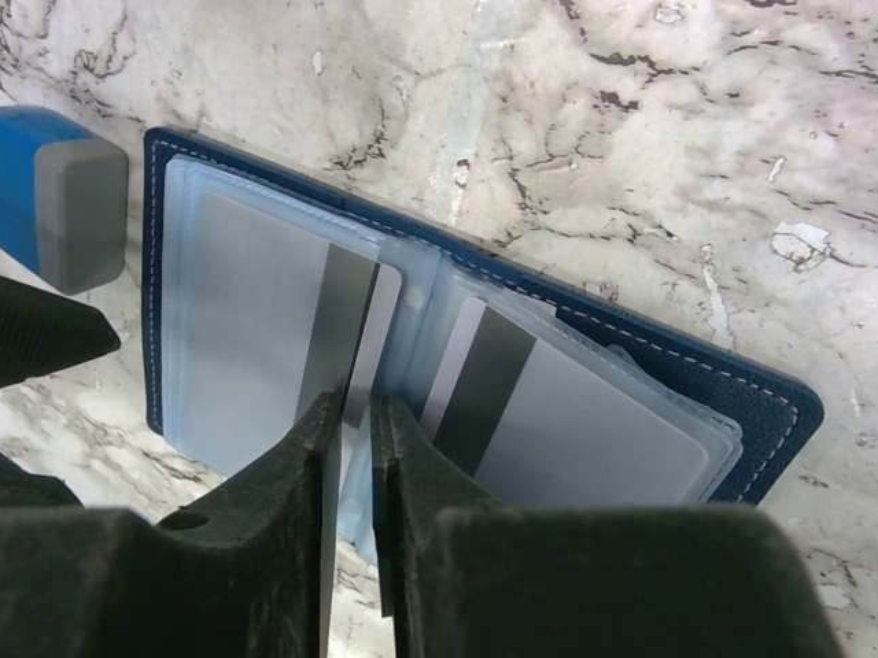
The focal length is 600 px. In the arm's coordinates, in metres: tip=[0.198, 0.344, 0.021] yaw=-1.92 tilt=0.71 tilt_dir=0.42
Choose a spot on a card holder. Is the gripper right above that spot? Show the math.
Card holder: pixel (746, 394)
Where the gripper would land: (376, 391)
Offset right in the picture ~ 0.081 m
Offset up in the picture ~ 0.023 m
Picture right, in the arm's axes = (cos(yaw), sin(yaw)) = (cos(-1.92), sin(-1.92)) = (-0.342, -0.940)
Picture up, in the arm's axes = (-sin(yaw), cos(yaw)) = (0.940, -0.342)
Move = offset right * picture right + offset up * picture up = 0.081 * (-0.342, -0.940) + 0.023 * (0.940, -0.342) = (-0.006, -0.084) m
Target = tip + move = (0.198, 0.344) + (-0.006, -0.084) = (0.192, 0.260) m
Length of the move = sqrt((-0.006)**2 + (-0.084)**2) = 0.084 m
Lined up (within 0.02 m)? 0.084 >= 0.02, so no
